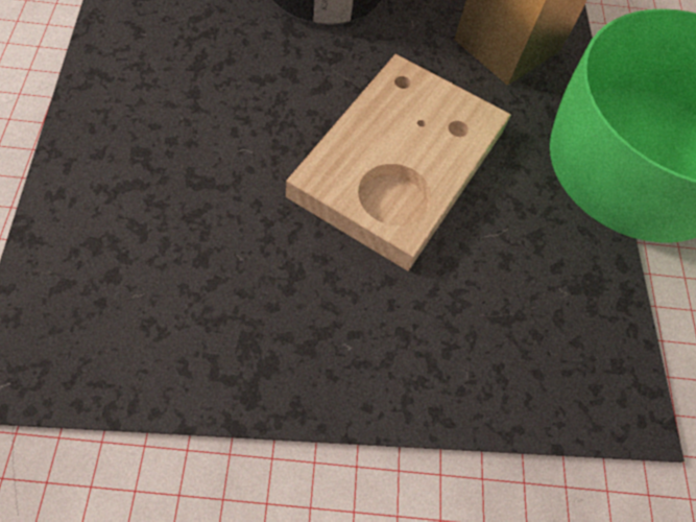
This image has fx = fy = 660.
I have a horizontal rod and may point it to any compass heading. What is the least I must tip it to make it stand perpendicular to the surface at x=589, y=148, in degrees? around 2 degrees
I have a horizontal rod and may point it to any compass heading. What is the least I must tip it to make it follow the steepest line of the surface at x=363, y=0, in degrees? around 90 degrees
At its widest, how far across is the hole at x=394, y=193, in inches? around 1.3 in
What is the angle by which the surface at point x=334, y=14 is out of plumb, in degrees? around 0 degrees
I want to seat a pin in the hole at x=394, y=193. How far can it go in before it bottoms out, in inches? around 0.4 in
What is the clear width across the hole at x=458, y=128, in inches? around 0.4 in
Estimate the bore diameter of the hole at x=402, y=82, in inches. around 0.3 in
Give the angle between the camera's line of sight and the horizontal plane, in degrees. around 62 degrees
